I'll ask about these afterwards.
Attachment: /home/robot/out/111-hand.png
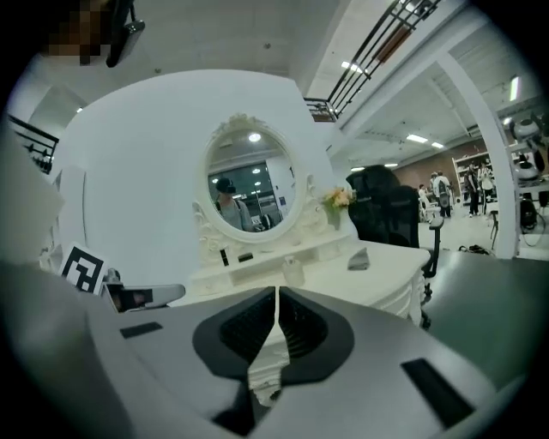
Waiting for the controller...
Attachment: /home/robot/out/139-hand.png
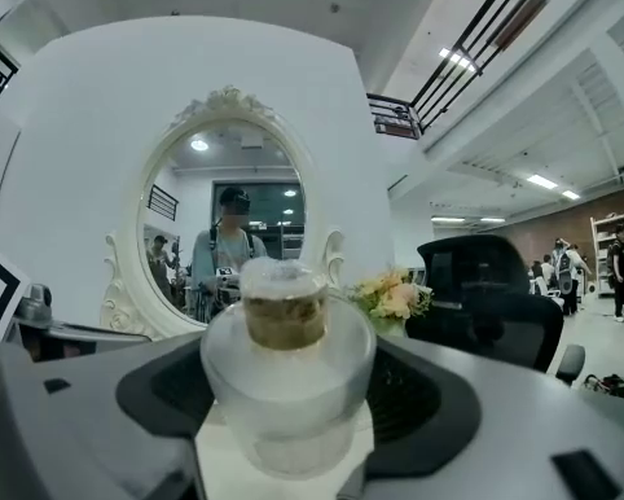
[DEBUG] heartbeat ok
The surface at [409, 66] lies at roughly 2792 millimeters from the camera.
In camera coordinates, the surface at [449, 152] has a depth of 2025 millimeters.
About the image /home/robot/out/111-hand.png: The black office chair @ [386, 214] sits 580 millimeters from the camera.
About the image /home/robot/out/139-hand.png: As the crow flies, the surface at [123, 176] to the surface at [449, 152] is 2957 millimeters.
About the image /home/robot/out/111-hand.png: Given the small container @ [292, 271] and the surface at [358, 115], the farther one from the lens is the surface at [358, 115].
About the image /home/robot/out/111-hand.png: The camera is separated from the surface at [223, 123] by 564 millimeters.
